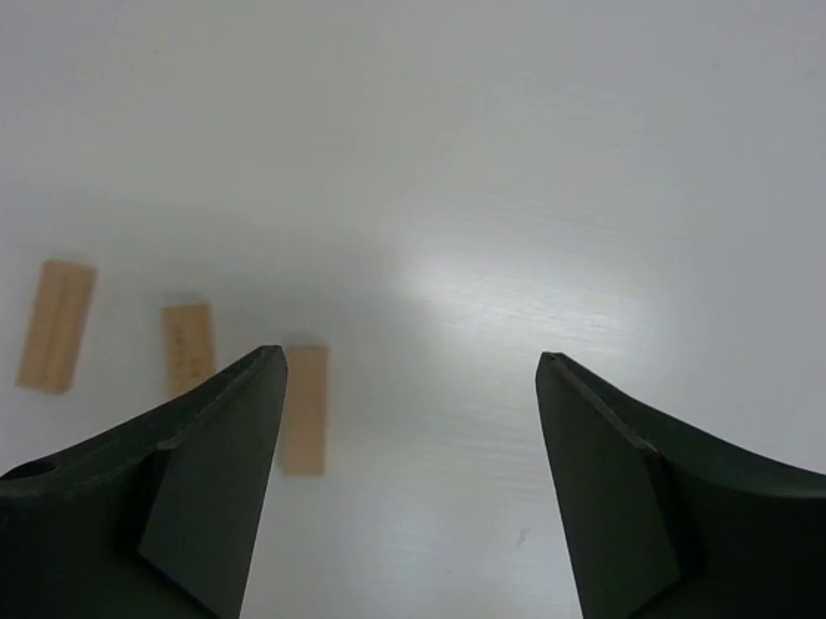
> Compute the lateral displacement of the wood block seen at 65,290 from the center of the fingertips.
Best guess: 20.1 cm left.
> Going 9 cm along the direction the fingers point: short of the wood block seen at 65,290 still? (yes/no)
yes
